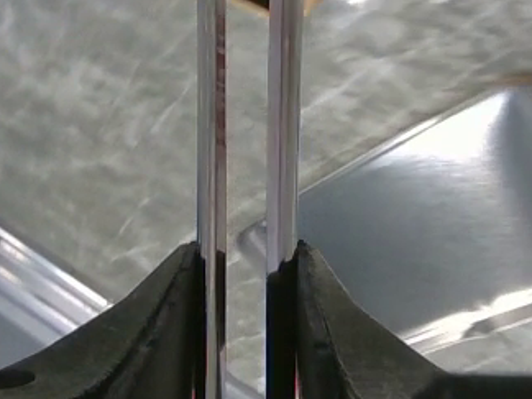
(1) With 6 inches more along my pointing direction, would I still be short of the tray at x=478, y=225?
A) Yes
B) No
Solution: B) No
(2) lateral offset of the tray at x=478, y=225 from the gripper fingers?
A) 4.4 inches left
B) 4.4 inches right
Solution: B) 4.4 inches right
